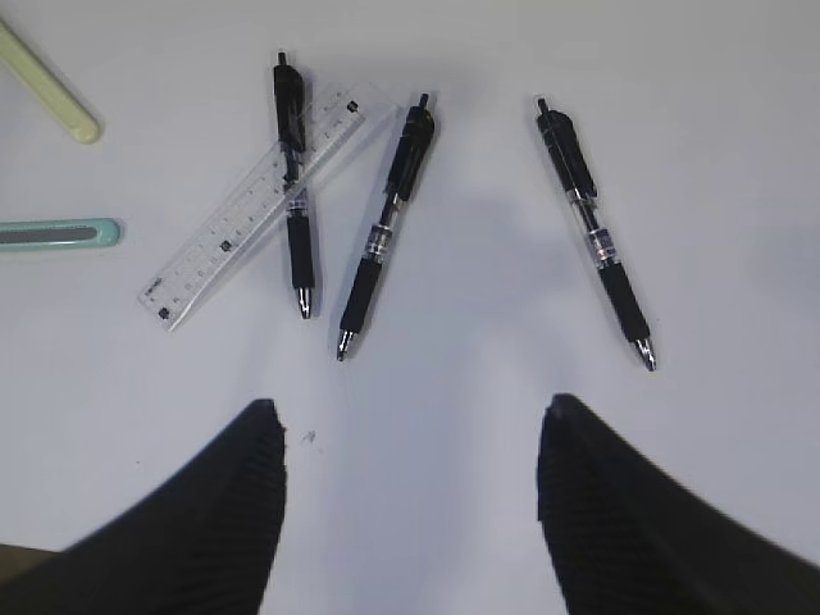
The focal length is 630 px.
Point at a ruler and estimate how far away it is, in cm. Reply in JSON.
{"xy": [342, 112], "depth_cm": 32.8}
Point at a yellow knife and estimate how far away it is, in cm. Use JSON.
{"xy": [16, 54], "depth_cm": 36.3}
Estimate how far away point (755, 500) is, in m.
0.30
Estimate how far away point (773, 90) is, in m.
0.32
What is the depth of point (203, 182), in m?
0.35
